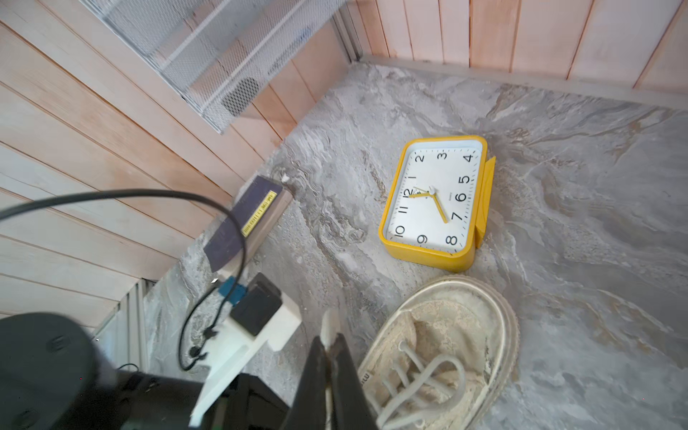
Q1. what length is the yellow clock at column 433, row 223
Report lengths in cm. Digits only.
A1. 15.1

Q2. How broad is the yellow clock at column 433, row 223 in cm? Digits only.
A2. 10.7

Q3. Of the yellow clock at column 433, row 223 and the shoelace at column 428, row 411, which lies nearer to the camera?
A3. shoelace

